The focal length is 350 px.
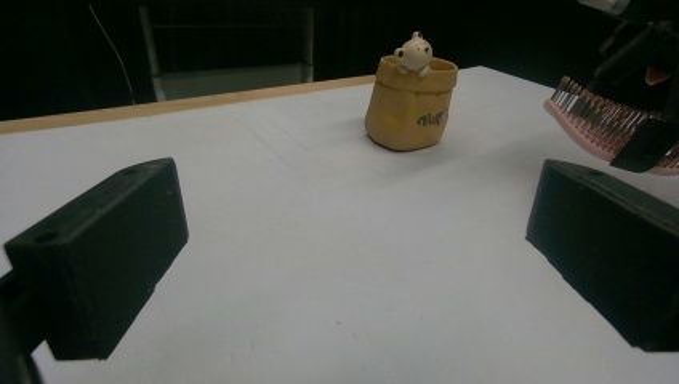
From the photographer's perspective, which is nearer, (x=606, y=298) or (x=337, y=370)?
(x=606, y=298)

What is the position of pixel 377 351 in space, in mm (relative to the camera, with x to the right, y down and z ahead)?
(18, 75, 163)

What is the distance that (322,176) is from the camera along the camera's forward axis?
294 millimetres

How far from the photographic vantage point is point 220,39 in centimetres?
158.0

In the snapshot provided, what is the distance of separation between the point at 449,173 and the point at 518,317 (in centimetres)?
15.5

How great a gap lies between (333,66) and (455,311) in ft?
6.16

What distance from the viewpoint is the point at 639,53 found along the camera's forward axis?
0.26 m

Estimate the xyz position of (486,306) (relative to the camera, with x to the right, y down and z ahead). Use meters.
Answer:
(0.080, 0.062, 0.189)

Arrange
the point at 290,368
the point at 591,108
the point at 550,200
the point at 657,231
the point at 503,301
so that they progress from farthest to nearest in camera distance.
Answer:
the point at 591,108 > the point at 503,301 > the point at 290,368 > the point at 550,200 > the point at 657,231

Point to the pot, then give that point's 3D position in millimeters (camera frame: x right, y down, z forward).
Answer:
(410, 101), at (65, -83, 318)

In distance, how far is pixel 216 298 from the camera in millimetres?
182

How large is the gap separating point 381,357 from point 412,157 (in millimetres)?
214

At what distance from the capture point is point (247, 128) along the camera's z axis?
36.7 cm

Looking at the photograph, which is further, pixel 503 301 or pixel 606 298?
pixel 503 301

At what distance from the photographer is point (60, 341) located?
57 mm

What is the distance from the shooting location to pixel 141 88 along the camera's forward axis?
4.871 feet

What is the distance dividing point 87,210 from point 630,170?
0.33m

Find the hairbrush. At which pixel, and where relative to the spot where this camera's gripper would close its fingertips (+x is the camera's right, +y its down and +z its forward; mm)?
(609, 120), offset (204, -51, 159)

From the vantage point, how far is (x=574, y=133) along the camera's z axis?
0.930ft
